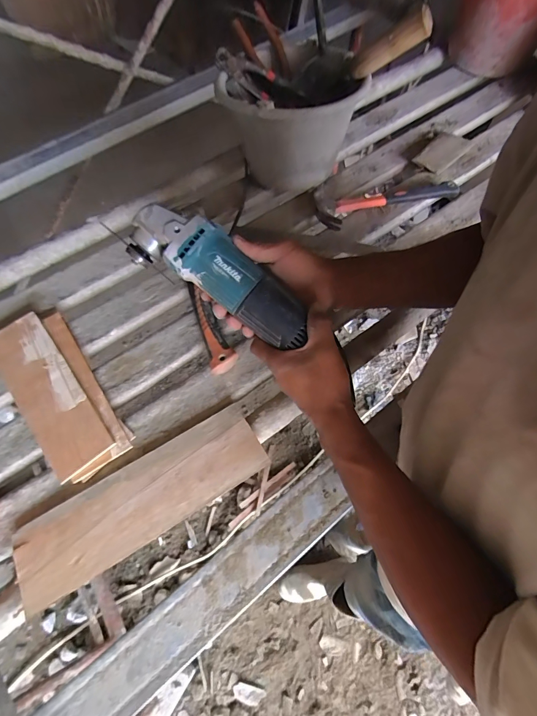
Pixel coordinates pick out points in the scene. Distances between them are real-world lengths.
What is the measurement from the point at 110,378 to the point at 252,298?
0.908 ft

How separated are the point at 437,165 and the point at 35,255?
766 millimetres

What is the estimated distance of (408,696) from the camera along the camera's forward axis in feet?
3.55

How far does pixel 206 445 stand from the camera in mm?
454

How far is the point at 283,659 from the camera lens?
1.10 m

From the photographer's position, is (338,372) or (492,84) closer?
(338,372)

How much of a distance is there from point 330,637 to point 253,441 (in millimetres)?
1064

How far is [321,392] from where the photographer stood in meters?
0.36

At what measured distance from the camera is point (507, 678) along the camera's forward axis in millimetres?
210

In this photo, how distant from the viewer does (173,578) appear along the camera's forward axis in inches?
46.34

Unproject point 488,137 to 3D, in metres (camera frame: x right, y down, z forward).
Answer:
(0.457, -0.460, 0.717)

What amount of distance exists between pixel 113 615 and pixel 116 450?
3.188ft

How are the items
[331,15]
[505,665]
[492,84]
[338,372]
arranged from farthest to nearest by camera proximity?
[331,15]
[492,84]
[338,372]
[505,665]

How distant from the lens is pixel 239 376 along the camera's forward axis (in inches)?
20.15

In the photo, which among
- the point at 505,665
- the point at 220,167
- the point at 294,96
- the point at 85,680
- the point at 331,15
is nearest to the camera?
the point at 505,665

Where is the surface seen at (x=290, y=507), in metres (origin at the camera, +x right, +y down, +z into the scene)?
(0.032, 0.214, 0.495)

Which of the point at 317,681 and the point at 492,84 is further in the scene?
the point at 317,681

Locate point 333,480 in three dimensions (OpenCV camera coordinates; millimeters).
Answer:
(96, 181, 508)

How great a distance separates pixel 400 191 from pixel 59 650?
1.62 meters

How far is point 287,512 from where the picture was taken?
0.49 meters

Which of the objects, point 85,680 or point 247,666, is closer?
point 85,680

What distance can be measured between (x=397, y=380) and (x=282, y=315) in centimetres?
121.2

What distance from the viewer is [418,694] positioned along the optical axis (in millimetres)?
1082
